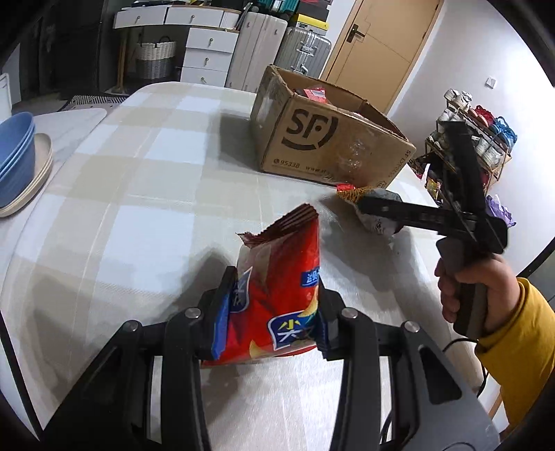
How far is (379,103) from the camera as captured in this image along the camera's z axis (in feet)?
8.506

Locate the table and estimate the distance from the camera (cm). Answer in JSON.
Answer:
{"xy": [139, 173], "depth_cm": 20.7}

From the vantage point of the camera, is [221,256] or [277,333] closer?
[277,333]

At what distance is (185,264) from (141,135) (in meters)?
0.227

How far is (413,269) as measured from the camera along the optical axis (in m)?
0.235

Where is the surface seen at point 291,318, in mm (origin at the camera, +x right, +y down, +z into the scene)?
(8, 41, 81)

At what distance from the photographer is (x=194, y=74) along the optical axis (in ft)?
5.043

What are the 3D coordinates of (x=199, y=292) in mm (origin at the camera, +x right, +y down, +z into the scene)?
(-54, 55, 146)

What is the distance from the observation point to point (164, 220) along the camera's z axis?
17.9 centimetres

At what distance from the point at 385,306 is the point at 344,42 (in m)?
2.948

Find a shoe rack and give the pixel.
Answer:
[488, 136]

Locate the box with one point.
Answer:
(330, 139)

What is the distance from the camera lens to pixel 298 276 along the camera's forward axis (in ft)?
0.280

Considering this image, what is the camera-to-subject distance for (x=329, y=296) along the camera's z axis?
91mm

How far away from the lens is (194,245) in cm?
17.1

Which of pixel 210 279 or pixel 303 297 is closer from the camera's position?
pixel 303 297

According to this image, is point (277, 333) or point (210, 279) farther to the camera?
point (210, 279)

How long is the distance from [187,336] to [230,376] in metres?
0.080

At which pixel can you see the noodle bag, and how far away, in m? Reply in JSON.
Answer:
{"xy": [378, 224], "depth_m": 0.227}

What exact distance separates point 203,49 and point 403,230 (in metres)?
2.019

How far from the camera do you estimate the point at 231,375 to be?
11.2cm

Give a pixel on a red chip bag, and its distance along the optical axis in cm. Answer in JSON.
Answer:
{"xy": [281, 288], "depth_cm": 8.6}
